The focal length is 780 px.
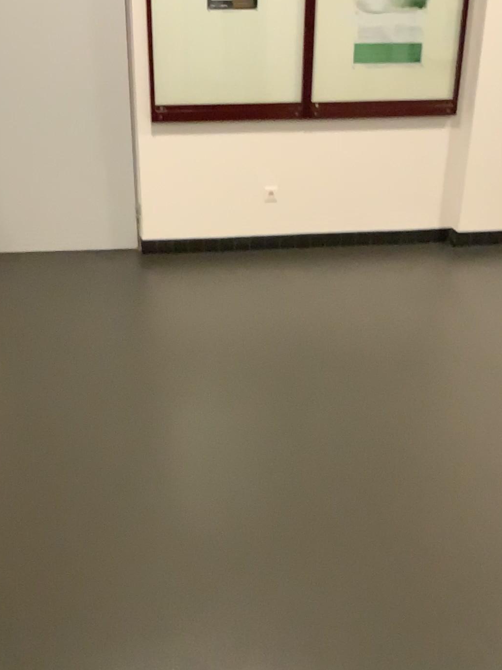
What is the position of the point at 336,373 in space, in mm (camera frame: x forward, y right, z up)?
(3255, 352, -158)

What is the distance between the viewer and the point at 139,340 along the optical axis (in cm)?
355

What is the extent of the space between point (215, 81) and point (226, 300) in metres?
1.42

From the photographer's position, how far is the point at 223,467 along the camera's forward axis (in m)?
2.58

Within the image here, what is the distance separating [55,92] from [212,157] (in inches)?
39.2

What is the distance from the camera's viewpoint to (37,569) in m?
2.09

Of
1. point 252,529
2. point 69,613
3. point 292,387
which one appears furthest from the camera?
point 292,387

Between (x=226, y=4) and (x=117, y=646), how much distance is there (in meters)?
3.67

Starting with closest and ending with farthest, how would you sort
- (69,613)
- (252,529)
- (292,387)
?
1. (69,613)
2. (252,529)
3. (292,387)

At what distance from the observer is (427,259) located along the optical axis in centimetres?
471

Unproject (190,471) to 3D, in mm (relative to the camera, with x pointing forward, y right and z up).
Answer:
(2553, -200, -449)

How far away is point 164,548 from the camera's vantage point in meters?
2.19

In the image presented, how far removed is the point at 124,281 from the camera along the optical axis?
14.2 feet

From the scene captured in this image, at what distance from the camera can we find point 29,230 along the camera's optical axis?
16.0ft

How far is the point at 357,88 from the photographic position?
15.5 ft

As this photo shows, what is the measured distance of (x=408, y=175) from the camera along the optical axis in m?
4.97

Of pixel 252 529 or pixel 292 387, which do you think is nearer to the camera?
pixel 252 529

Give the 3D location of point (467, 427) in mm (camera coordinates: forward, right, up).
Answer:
(2847, 780, -335)

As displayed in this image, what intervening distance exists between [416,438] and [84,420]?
1.20m

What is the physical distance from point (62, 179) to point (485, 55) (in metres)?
2.60

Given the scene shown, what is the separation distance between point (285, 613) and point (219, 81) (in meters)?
3.44
